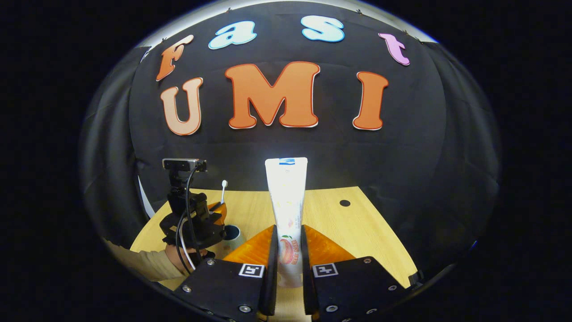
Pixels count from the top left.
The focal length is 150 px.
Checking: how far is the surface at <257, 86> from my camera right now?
Estimated at 47.5 centimeters.
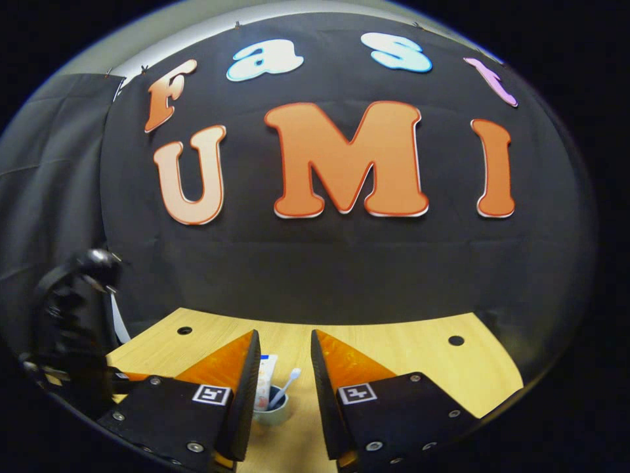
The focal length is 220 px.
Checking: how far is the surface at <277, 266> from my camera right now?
Estimated at 55.3 centimeters.
